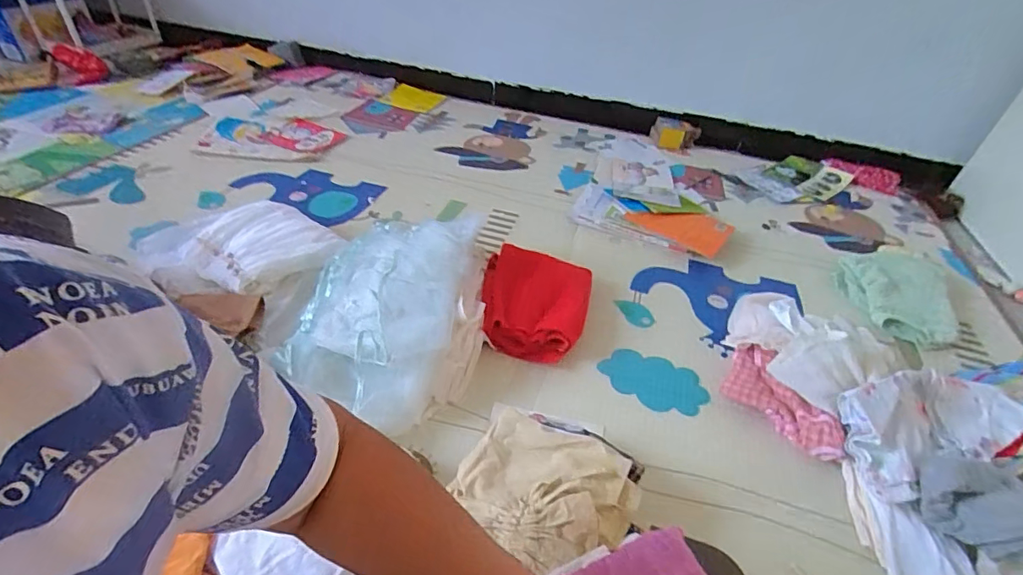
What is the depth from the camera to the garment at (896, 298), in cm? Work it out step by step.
Edge pixels: (835, 266), (959, 328)
Actual size across the view: about 26.3 cm
Size in the image = sqrt((959 - 835)^2 + (328 - 266)^2) = 139 px
Focal length: about 480 px
Distance = focal length * actual size / size in the image = 480 * 26.3 / 139 = 90.8 cm
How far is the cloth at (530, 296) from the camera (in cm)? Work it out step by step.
Edge pixels: (481, 289), (586, 319)
Actual size across the view: about 18.7 cm
Size in the image = sqrt((586 - 481)^2 + (319 - 289)^2) = 109 px
Distance = focal length * actual size / size in the image = 480 * 18.7 / 109 = 82.3 cm
